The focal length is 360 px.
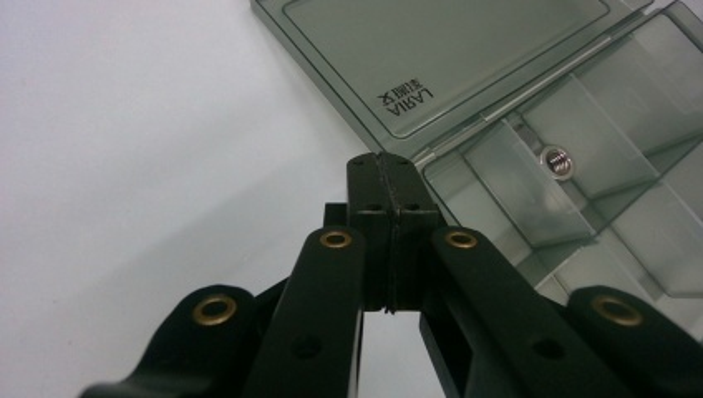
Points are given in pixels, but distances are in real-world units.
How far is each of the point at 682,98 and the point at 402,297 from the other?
0.199 m

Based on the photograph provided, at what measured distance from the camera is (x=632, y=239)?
0.633 feet

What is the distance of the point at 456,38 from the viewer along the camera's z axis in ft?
0.711

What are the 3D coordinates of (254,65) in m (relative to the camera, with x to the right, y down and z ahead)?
(-0.052, -0.072, 0.194)

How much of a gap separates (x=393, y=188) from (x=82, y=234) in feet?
0.468

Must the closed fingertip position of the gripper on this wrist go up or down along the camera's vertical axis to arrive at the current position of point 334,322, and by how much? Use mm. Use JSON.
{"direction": "down", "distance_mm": 17}

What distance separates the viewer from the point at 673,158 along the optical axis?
0.174 m

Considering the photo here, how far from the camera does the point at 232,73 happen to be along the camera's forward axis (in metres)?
0.190

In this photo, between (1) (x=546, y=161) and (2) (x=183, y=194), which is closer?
(2) (x=183, y=194)

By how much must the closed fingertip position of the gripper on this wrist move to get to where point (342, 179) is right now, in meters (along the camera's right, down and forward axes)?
(-0.015, -0.012, 0.074)

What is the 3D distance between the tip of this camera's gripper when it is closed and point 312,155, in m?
0.084

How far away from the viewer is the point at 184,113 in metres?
0.179

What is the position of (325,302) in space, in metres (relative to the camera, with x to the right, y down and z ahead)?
(-0.004, 0.017, 0.061)

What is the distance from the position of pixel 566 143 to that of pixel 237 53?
0.608 feet

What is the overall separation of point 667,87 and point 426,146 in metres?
0.139

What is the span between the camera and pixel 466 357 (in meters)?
0.069

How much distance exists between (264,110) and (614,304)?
0.169 metres

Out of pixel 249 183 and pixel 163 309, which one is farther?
pixel 249 183

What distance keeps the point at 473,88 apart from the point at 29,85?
8.75 inches

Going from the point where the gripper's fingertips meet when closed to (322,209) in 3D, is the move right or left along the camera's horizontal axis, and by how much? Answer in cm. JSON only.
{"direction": "left", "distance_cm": 2.4}

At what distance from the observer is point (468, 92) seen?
0.197m

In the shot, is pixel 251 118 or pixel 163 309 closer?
pixel 163 309

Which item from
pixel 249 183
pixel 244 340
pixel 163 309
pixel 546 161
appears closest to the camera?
pixel 244 340

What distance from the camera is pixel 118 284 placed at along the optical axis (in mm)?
153

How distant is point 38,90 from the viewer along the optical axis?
169 millimetres

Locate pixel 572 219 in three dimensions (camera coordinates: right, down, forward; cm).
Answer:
(9.7, 0.9, 15.7)

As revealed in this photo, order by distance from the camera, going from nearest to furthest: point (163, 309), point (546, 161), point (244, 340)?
point (244, 340)
point (163, 309)
point (546, 161)
